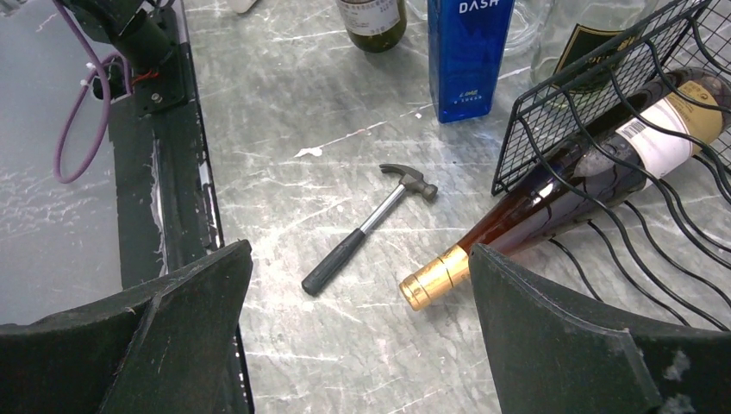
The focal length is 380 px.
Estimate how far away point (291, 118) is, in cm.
46.4
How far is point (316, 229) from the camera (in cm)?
40.1
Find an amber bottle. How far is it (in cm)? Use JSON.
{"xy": [539, 210], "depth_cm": 31.1}
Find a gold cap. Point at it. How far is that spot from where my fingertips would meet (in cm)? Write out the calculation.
Where the fingertips would meet: at (357, 252), depth ≈ 14.9 cm
Gold cap: at (430, 282), depth ≈ 30.9 cm
Forward = object depth − fingertip depth = 30.9 − 14.9 = 16.0 cm
Right of the fingertips ≈ 5.4 cm
Down from the fingertips ≈ 4.5 cm
Distance = √(forward² + right² + down²) = √(16.0² + 5.4² + 4.5²) = 17.5 cm
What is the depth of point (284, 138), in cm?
45.4
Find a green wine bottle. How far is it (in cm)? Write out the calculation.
Position in the image: (374, 17)
Opposite edges: (345, 26), (405, 26)
Size in the image = 405 − 345 = 60 px
Actual size ≈ 6.9 cm
Distance from the camera = focal length × actual size ÷ size in the image = 380 × 6.9 ÷ 60 = 43.7 cm
